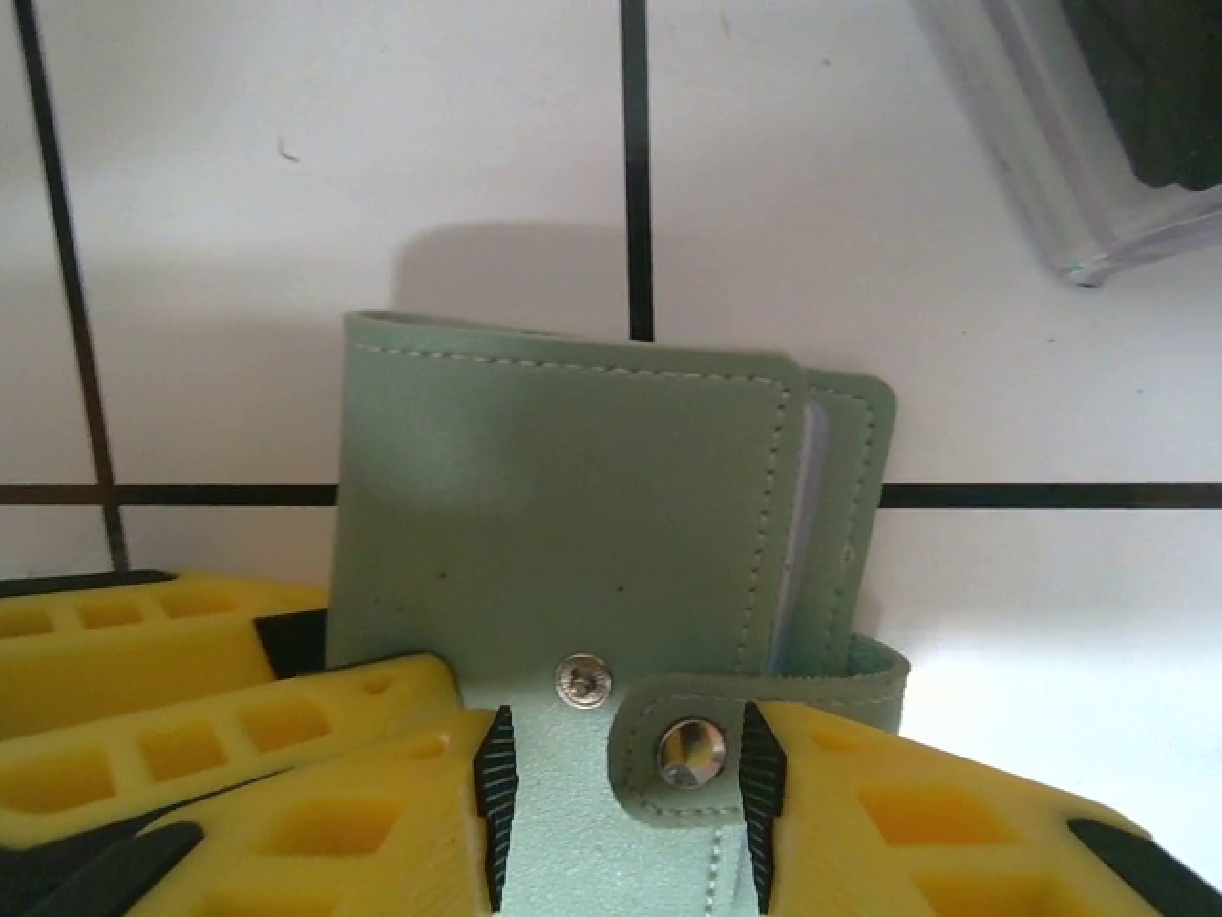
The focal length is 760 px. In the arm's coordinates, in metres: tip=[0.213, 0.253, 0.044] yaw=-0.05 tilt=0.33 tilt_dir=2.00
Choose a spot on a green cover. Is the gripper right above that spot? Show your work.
Green cover: at (554, 497)
Where the gripper would land: (637, 709)
Gap right in the picture: about -0.011 m
Gap up in the picture: about 0.027 m
Picture right, in the arm's axes = (cos(yaw), sin(yaw)) = (cos(-0.05), sin(-0.05)) = (0.999, -0.050)
Picture up, in the arm's axes = (-sin(yaw), cos(yaw)) = (0.050, 0.999)
Move = gap right * picture right + gap up * picture up = -0.011 * (0.999, -0.050) + 0.027 * (0.050, 0.999) = (-0.010, 0.028) m
Target = tip + move = (0.213, 0.253) + (-0.010, 0.028) = (0.203, 0.281) m
Length of the move = sqrt((-0.010)^2 + 0.028^2) = 0.030 m
Lined up (within 0.02 m)? 0.030 >= 0.02, so no
